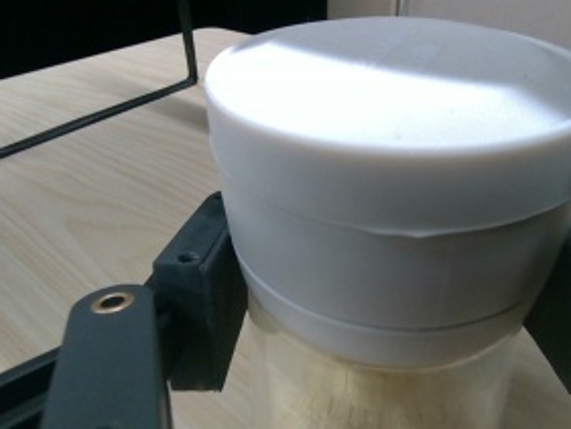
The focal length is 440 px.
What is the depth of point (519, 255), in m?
0.064
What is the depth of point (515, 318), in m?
0.074
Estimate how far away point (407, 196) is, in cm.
5.4
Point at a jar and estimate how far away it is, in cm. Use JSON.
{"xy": [405, 186], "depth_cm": 5.4}
